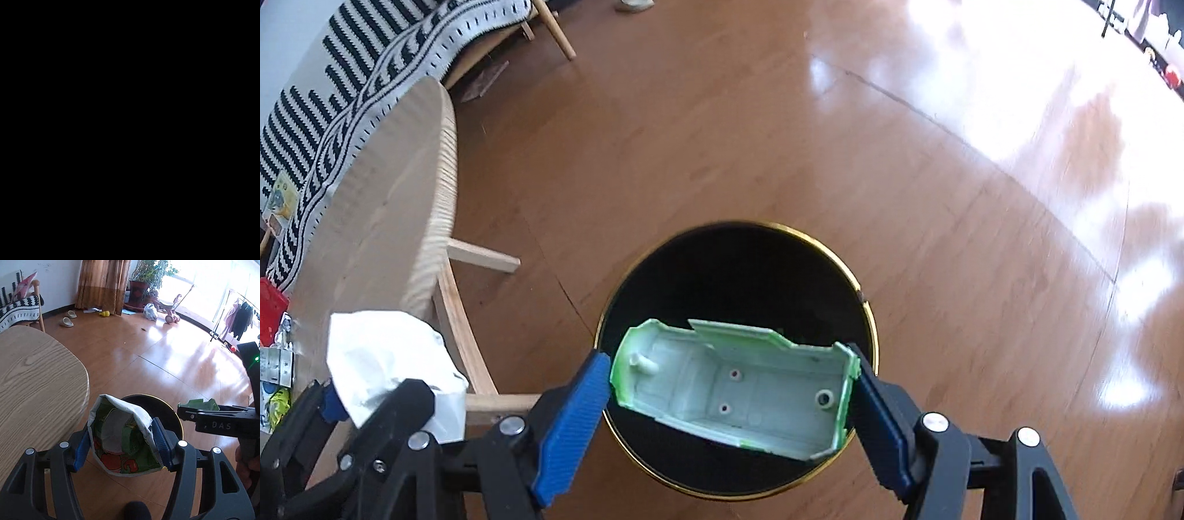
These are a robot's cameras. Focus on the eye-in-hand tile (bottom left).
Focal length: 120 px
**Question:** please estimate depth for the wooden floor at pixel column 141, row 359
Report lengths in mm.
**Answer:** 940

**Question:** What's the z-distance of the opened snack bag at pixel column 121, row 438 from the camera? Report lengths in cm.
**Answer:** 10.5

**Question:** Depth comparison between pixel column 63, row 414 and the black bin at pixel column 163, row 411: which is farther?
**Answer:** black bin at pixel column 163, row 411

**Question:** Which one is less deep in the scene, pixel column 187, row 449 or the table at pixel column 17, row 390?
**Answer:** pixel column 187, row 449

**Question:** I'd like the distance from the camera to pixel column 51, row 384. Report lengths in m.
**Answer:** 0.140

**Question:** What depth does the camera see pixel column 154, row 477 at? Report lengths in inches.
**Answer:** 17.4

